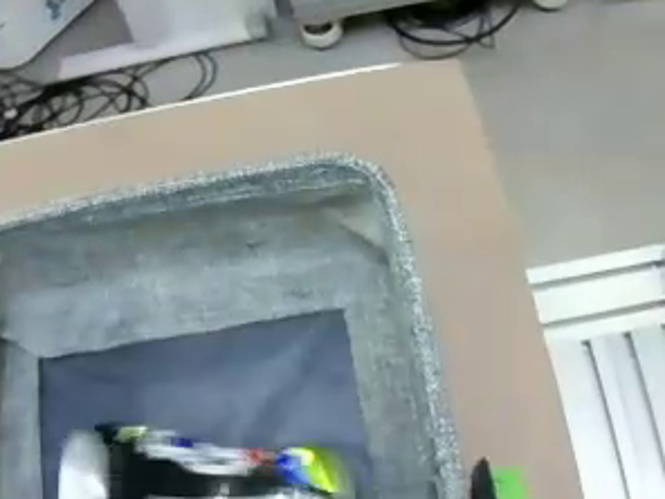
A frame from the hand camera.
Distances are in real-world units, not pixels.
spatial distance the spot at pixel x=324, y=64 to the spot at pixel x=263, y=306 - 129.4 cm
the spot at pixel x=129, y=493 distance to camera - 30.5 cm
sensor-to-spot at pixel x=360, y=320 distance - 39.8 cm
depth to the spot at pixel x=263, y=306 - 40.6 cm
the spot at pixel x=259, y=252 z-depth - 40.7 cm
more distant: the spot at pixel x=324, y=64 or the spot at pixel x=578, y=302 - The spot at pixel x=324, y=64
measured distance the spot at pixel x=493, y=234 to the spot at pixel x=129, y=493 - 23.3 cm
